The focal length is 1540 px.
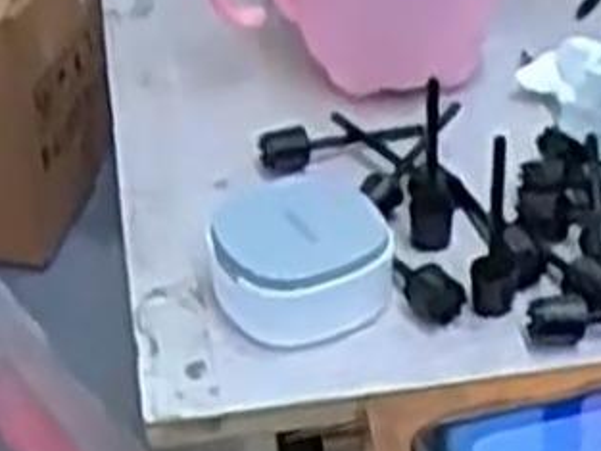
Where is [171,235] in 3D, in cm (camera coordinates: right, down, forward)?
(-4.5, 0.3, 54.6)

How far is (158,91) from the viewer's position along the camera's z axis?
0.61 metres

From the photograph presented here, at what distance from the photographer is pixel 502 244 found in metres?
0.48

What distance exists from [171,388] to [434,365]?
8.0 centimetres

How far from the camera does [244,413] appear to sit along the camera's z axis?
46.0 centimetres

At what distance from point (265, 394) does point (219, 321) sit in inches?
1.26

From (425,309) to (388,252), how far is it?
23mm

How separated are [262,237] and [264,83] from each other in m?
0.14

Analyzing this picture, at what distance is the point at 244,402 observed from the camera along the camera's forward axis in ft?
1.51

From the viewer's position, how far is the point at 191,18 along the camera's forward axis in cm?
64.1

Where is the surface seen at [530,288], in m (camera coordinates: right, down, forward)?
(0.074, 0.020, 0.490)

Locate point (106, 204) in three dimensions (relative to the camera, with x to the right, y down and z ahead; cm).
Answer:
(-19.3, -2.1, 154.9)

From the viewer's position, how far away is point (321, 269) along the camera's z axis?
47.1cm

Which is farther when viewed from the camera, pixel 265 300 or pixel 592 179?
pixel 592 179

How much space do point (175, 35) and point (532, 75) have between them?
0.517ft

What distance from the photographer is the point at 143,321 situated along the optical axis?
49.3 cm

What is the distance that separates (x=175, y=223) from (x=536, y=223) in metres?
0.13

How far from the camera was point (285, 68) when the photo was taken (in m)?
0.61

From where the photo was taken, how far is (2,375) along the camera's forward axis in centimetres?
113.1
